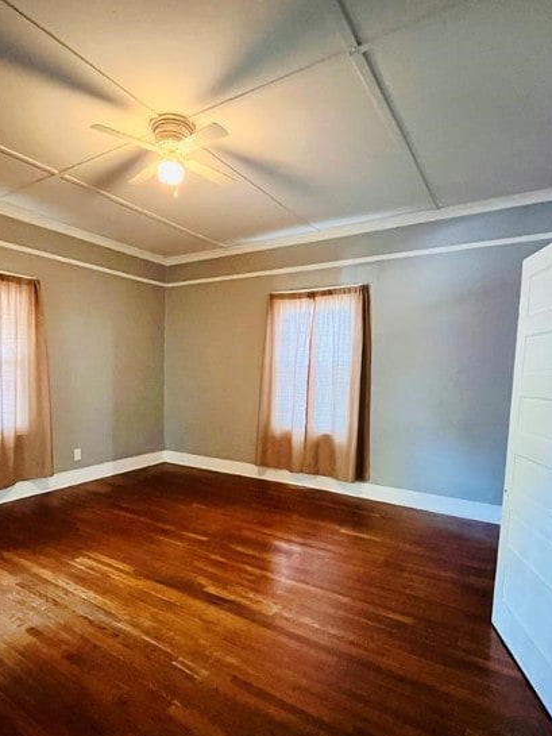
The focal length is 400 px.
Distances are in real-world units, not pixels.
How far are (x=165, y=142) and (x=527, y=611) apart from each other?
3.21 m

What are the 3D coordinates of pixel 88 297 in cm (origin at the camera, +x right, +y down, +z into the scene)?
(-222, -80, 462)

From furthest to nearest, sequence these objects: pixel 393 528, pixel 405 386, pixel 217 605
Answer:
pixel 405 386, pixel 393 528, pixel 217 605

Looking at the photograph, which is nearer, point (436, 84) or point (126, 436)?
point (436, 84)

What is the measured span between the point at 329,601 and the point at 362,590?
27cm

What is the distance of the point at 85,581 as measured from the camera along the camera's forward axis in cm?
237

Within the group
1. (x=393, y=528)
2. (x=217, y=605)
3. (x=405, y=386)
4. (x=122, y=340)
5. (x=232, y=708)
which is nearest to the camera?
(x=232, y=708)

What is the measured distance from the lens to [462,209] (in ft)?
13.5

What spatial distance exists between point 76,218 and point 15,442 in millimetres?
2390

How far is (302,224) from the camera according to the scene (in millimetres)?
4571

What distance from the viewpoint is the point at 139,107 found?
8.04 ft

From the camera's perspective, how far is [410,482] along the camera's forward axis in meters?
4.19

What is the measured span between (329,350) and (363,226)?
1312 millimetres

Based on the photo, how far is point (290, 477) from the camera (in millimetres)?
4840

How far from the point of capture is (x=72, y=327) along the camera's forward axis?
443 centimetres

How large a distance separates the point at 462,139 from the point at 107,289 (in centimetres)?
382

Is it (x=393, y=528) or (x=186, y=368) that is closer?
(x=393, y=528)

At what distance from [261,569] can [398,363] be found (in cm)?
254

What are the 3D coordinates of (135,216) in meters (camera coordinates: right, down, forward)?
(-1.46, -1.51, 4.16)

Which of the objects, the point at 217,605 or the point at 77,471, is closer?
the point at 217,605

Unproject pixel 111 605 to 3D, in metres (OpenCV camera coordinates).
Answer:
(-0.97, 1.39, 2.13)

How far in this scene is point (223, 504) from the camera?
13.2ft

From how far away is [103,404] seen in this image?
4.78 metres
